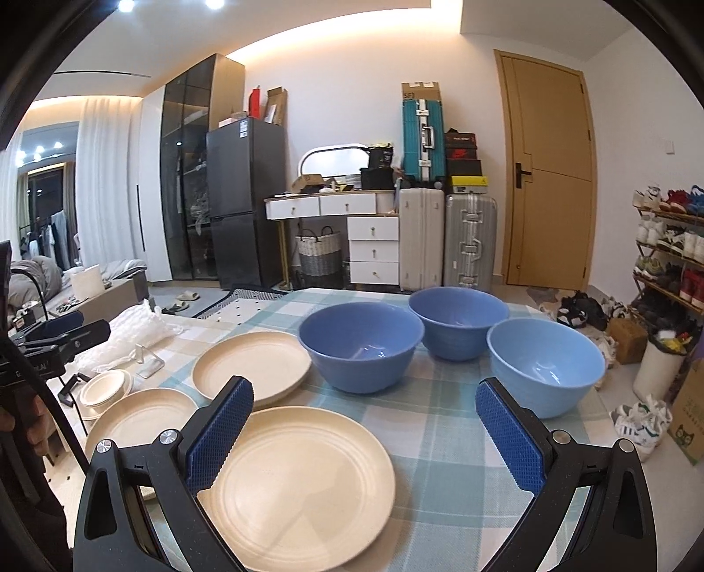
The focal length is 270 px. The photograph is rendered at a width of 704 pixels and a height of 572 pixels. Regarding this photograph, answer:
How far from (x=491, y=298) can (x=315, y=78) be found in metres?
2.86

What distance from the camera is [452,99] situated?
1.87 m

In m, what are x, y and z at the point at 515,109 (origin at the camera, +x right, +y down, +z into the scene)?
(1.436, -1.814, 1.755)

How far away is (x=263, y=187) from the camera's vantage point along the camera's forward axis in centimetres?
211.9

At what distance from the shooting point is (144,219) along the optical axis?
2467mm

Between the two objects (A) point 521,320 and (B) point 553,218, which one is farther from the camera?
(B) point 553,218

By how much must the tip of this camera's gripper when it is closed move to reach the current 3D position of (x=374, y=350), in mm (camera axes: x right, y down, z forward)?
(16, 44, 307)

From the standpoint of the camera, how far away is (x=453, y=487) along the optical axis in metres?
0.21

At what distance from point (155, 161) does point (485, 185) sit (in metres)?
3.55

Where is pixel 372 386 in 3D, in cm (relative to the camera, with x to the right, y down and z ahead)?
(1.1, 11.1, 33.9)

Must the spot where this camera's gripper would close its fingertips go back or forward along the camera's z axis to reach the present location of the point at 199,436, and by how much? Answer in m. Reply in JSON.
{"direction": "back", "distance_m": 0.064}

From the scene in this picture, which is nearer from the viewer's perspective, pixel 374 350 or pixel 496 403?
pixel 496 403

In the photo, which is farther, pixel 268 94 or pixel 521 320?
pixel 268 94

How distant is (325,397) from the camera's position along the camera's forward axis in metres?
0.36

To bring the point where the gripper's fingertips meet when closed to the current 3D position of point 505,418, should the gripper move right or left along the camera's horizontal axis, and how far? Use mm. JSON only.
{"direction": "right", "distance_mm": 50}

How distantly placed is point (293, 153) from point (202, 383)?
103.04 inches

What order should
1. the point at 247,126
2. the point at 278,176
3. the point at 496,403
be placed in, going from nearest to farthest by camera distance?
the point at 496,403 < the point at 247,126 < the point at 278,176

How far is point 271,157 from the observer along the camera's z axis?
7.072ft

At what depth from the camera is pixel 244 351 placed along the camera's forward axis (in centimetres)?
47.6

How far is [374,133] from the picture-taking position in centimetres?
214.6

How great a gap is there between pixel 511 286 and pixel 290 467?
2481 millimetres

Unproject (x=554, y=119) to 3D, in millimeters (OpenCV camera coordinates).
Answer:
(1880, -1796, 1671)

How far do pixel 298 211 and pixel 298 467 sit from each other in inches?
79.11

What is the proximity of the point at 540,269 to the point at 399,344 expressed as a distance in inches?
98.64

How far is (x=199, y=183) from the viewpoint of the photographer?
222.3 cm

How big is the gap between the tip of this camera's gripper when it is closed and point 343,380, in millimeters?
211

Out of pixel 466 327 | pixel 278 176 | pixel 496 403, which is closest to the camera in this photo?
pixel 496 403
